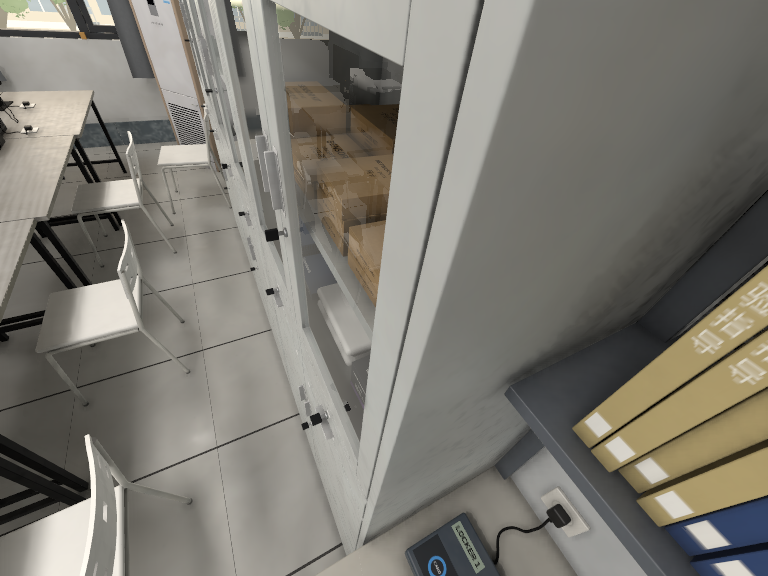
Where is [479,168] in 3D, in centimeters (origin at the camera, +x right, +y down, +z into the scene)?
(3.9, -4.9, 13.3)

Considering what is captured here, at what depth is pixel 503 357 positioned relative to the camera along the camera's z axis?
31.1 centimetres

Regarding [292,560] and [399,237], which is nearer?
[399,237]

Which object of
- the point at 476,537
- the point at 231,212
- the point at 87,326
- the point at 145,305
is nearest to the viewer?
the point at 476,537

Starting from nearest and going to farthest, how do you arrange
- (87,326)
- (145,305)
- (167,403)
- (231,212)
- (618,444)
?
(618,444)
(87,326)
(167,403)
(145,305)
(231,212)

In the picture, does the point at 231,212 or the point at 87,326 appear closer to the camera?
the point at 87,326

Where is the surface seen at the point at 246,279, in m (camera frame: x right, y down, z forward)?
(-1.036, -0.064, 2.458)

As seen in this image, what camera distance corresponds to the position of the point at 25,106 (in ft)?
8.12

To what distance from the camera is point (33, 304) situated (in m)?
2.11

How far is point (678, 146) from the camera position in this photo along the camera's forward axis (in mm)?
195

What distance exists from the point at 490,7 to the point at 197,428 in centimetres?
201.9

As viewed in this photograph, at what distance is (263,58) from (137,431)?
1917 mm

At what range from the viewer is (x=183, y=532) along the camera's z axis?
1370 millimetres

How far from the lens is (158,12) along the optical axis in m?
2.71

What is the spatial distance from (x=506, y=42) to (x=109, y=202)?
288.9cm

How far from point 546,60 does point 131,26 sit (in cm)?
461.6

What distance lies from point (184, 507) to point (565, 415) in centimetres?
173.4

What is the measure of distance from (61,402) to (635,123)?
2.46 m

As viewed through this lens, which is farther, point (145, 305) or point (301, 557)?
point (145, 305)

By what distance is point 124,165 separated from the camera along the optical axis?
11.461ft

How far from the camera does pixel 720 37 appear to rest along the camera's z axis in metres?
0.15

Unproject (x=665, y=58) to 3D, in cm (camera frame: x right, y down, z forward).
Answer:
(12.0, -9.8, 13.9)

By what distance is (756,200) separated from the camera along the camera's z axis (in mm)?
352
